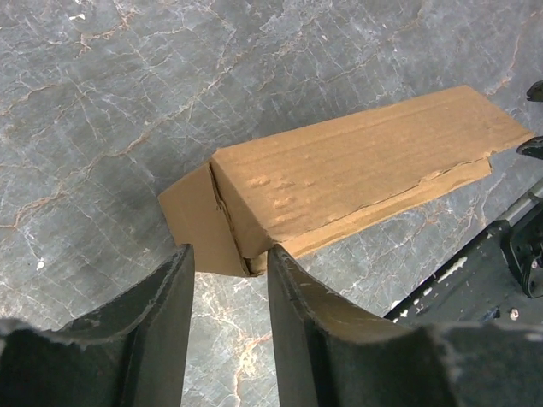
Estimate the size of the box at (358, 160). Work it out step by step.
True span ≈ 20.3 cm
Endpoints: (174, 238), (493, 105)
Span in pixels = √((493 - 174)² + (238 - 105)²) = 346 px
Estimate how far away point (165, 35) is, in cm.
24.7
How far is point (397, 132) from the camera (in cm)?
18.7
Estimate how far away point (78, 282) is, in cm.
21.1
